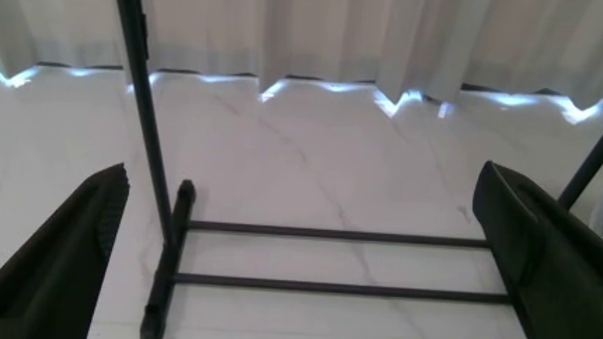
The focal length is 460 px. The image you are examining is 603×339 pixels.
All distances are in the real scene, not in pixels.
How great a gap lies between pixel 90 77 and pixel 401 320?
117.6cm

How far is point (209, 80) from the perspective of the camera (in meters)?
1.46

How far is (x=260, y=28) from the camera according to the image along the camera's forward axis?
1.31 meters

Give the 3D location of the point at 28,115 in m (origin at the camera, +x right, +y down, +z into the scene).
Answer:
(-0.775, -0.155, 1.237)

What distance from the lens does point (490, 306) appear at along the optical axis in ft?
3.01

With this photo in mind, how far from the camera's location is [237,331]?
0.81 meters

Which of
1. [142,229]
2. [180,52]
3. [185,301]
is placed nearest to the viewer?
[185,301]

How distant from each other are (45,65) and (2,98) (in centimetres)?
20.6

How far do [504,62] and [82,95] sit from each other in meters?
1.30

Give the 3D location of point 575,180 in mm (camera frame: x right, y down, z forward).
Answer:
(455, 19, 787)

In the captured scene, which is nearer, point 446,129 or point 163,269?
point 163,269

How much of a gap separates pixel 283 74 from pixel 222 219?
0.62 metres

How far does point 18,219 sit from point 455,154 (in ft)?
3.66

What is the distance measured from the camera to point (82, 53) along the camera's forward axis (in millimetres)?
1404

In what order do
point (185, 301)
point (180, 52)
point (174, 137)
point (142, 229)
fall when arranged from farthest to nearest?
1. point (180, 52)
2. point (174, 137)
3. point (142, 229)
4. point (185, 301)

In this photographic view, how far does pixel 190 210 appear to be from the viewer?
3.307 ft

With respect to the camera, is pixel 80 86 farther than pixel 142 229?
Yes

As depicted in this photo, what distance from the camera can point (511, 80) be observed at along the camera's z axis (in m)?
1.50

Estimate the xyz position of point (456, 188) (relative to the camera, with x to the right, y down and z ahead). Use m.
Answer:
(0.393, 0.050, 1.184)

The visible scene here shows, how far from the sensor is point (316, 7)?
1.35m

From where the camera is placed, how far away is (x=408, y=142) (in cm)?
132.0

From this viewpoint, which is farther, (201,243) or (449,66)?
(449,66)

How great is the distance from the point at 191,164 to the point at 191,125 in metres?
0.17
